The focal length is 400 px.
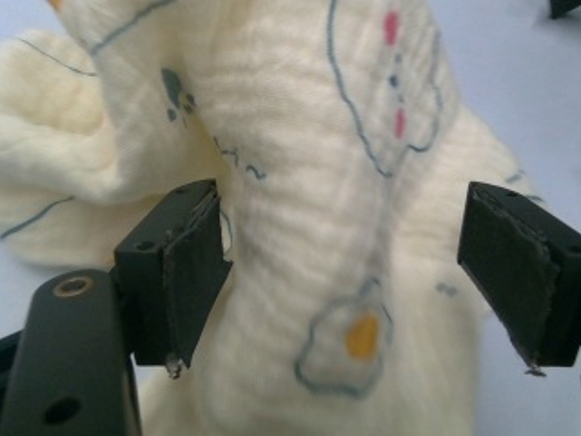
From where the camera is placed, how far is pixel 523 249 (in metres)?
0.078

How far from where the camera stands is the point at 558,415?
12.2cm

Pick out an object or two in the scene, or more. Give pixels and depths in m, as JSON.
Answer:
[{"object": "crumpled cream printed cloth", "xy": [331, 182], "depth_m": 0.079}]

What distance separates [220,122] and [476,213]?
0.217 feet

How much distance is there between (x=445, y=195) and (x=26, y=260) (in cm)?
12.8

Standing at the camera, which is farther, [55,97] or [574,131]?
[574,131]

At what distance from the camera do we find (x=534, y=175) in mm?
157

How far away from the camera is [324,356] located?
8.4cm

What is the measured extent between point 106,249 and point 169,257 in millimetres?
59

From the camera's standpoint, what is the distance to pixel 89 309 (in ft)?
0.217

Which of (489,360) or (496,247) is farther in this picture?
(489,360)

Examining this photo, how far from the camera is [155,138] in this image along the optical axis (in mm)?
96

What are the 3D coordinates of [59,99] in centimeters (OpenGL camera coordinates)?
(-7.7, 4.0, -13.6)

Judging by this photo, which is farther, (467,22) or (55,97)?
(467,22)

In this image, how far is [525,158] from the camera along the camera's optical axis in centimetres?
16.0

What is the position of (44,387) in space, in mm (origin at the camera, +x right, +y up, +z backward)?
(-31, -22, -52)

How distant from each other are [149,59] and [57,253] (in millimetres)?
67

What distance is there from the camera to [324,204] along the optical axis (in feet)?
0.260
